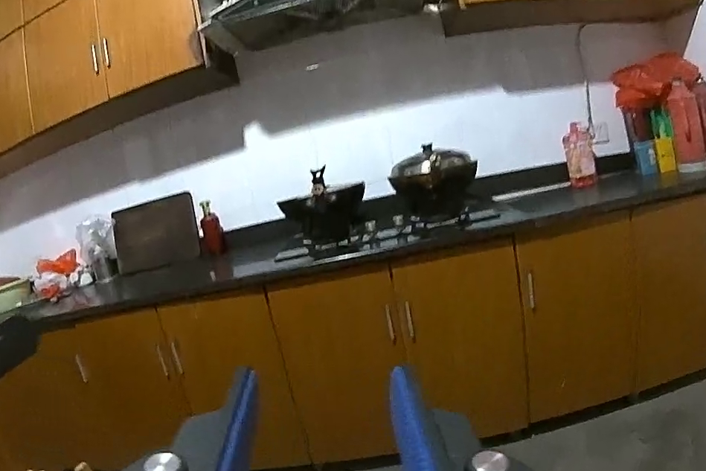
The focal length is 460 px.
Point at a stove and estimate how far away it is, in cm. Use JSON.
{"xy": [399, 229], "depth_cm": 145.8}
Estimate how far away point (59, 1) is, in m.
1.443
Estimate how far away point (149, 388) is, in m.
1.498
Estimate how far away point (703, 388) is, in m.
1.250
